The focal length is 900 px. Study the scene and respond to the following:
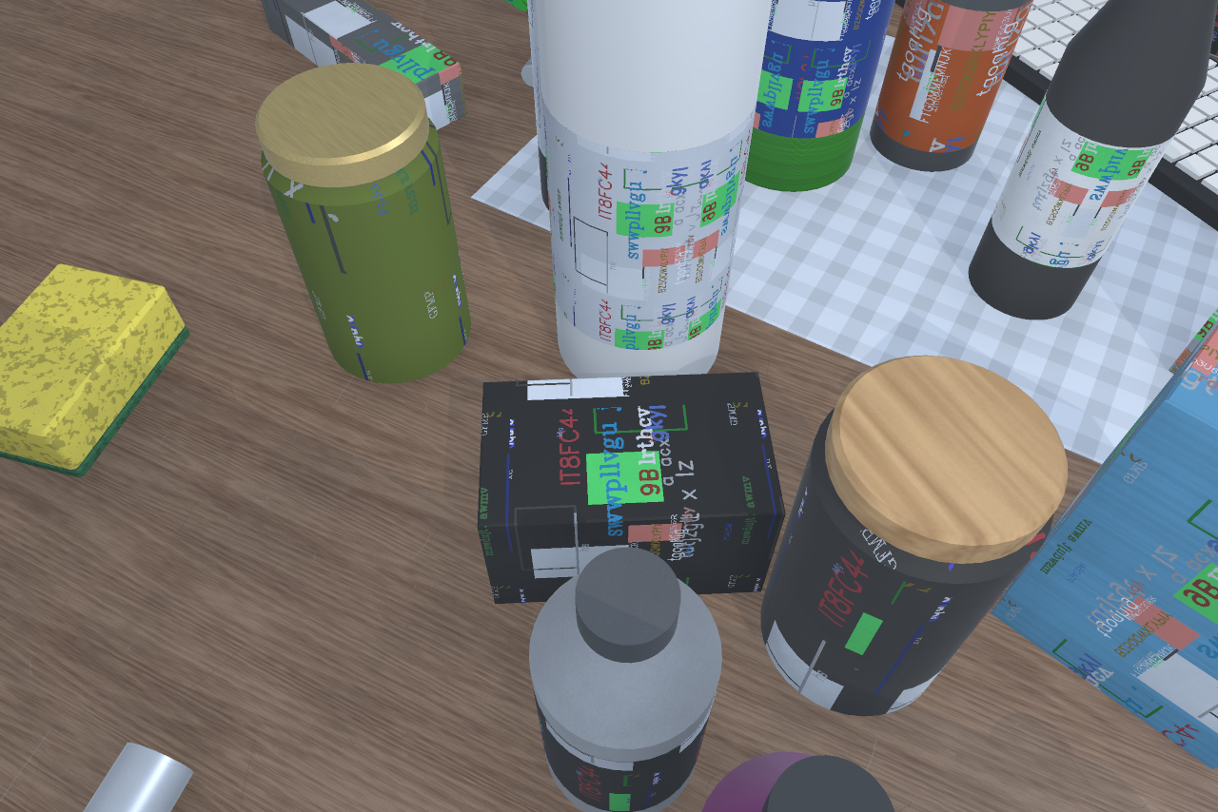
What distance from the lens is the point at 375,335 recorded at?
0.434 metres

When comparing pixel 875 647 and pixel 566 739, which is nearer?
pixel 566 739

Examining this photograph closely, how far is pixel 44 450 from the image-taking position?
41.9 cm

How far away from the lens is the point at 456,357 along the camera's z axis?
1.583ft

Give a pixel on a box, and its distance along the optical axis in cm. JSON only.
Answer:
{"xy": [627, 480], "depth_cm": 35.4}

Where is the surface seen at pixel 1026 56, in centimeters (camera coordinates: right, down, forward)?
(28.8, -24.2, 62.4)

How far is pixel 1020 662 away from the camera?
38.2cm

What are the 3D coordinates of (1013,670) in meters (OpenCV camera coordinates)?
(0.170, 0.112, 0.380)

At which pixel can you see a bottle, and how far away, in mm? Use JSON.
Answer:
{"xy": [624, 682], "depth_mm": 262}

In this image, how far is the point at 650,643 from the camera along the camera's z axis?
248 mm

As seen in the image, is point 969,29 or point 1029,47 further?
point 1029,47

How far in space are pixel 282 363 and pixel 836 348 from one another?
0.297m

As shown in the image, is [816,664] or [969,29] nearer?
[816,664]

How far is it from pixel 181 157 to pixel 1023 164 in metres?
0.503

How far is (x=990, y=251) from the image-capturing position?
1.611 feet

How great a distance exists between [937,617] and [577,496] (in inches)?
5.37

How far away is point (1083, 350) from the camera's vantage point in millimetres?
486

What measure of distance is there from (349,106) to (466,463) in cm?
17.1

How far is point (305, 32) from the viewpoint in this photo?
2.056ft
